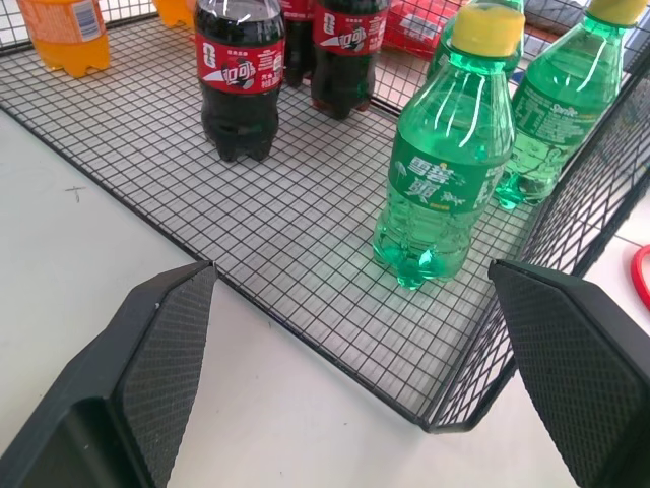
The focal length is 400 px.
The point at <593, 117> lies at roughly 27.5cm from the camera.
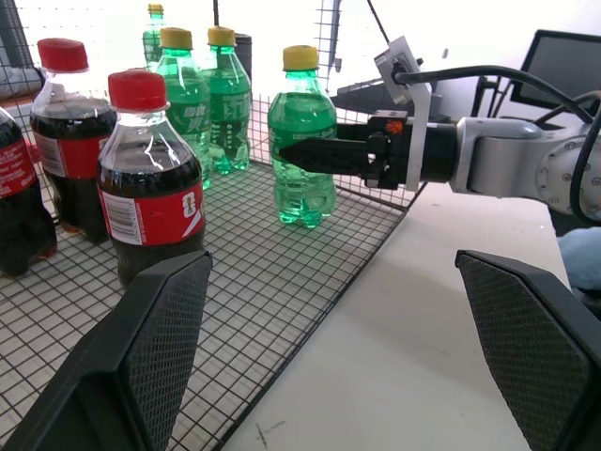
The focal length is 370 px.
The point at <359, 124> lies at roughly 33.5cm from the camera.
